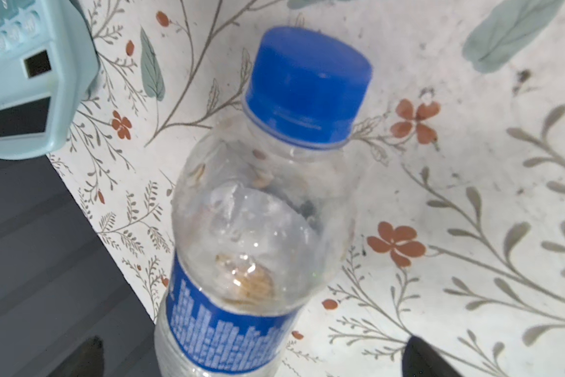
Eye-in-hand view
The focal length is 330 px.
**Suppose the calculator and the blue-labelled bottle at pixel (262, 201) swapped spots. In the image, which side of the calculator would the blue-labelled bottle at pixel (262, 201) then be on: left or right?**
left

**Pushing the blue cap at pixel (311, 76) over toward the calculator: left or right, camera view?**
left

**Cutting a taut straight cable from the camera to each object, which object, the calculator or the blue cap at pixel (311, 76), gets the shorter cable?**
the blue cap

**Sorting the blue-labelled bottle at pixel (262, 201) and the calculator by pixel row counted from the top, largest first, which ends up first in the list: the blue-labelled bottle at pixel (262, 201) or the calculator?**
the blue-labelled bottle

